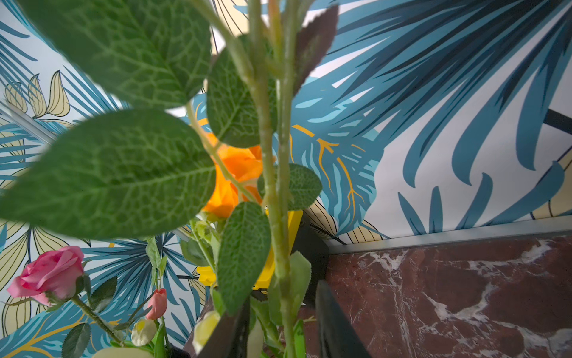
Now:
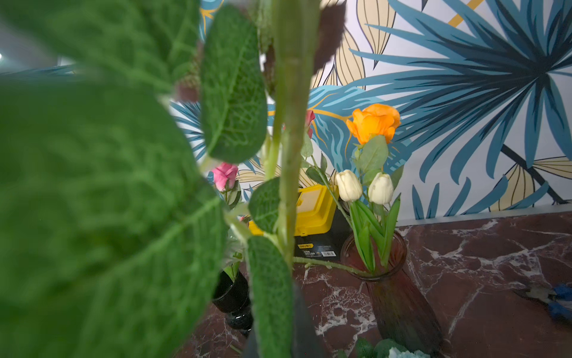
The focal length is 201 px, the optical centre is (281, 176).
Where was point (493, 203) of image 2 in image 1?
[539, 207]
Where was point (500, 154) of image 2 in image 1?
[542, 128]
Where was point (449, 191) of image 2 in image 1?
[457, 195]
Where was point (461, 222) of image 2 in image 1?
[485, 244]
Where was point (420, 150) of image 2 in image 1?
[396, 143]
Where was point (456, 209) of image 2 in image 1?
[474, 218]
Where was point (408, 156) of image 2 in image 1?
[380, 154]
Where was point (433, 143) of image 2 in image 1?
[415, 128]
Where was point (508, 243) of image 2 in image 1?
out of view
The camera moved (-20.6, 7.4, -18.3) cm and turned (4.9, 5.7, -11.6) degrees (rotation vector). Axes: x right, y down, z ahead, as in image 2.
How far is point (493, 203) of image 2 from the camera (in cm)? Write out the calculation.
In image 1: (539, 207)
Lens distortion: small
Corrected for the turn = (539, 207) rotated by (-4.9, -5.7, 11.6) degrees = (486, 266)
Parallax in y = 266 - 203 = 63 px
Pixels from centre = 266 - 176 = 90 px
Depth = (focal length * move down - pixels from centre * move ahead) / parallax = (201 * 7.4 - 90 * (-18.3)) / 63 = (1487.4 - (-1647)) / 63 = 3134.4 / 63 = 49.8 cm
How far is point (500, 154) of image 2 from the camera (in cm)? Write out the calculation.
In image 1: (542, 128)
Lens distortion: small
Corrected for the turn = (542, 128) rotated by (-4.9, -5.7, 11.6) degrees = (495, 195)
Parallax in y = 195 - 154 = 41 px
Pixels from centre = 195 - 176 = 19 px
Depth = (focal length * move down - pixels from centre * move ahead) / parallax = (201 * 7.4 - 19 * (-18.3)) / 41 = (1487.4 - (-347.7)) / 41 = 1835.1 / 41 = 44.8 cm
